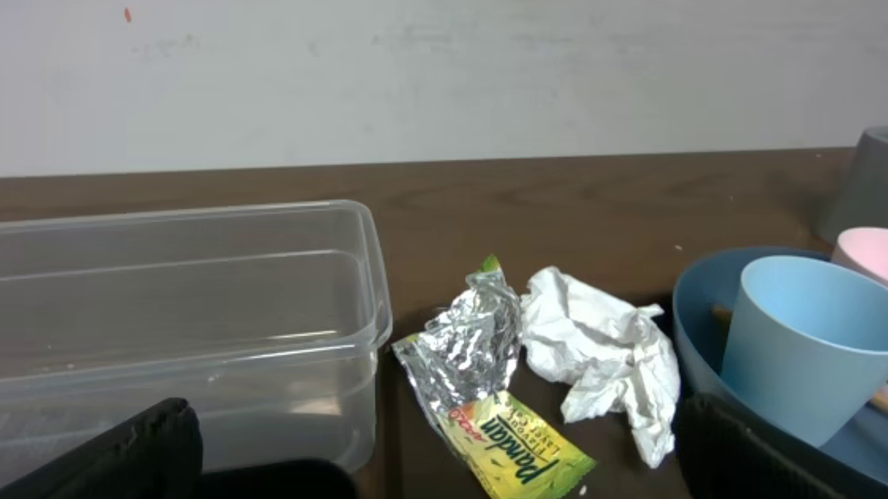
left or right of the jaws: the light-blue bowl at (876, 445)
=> right
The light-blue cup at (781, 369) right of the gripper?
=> yep
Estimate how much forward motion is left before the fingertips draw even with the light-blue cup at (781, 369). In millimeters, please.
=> 123 millimeters
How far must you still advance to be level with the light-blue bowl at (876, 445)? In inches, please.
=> 5.1 inches
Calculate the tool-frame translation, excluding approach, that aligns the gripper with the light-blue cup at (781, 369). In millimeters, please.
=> right 167 millimeters and down 91 millimeters
